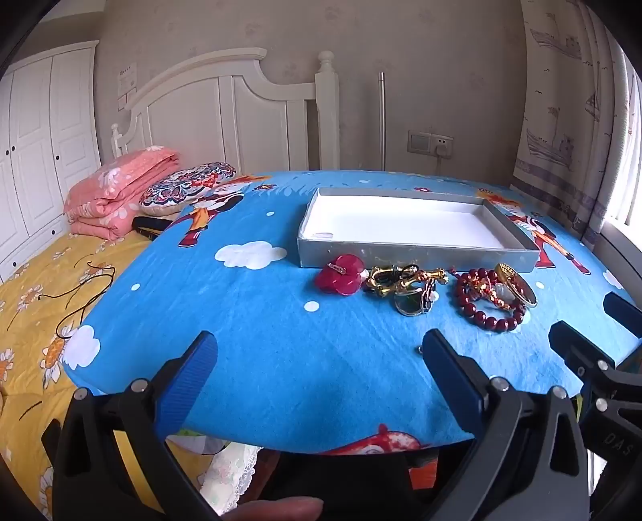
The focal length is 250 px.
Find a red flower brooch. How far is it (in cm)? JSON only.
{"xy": [340, 275], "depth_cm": 21.4}
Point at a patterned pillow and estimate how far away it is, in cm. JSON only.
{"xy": [168, 196], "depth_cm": 65.1}
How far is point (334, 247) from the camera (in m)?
0.240
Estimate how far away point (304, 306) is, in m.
0.214
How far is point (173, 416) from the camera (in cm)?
6.1
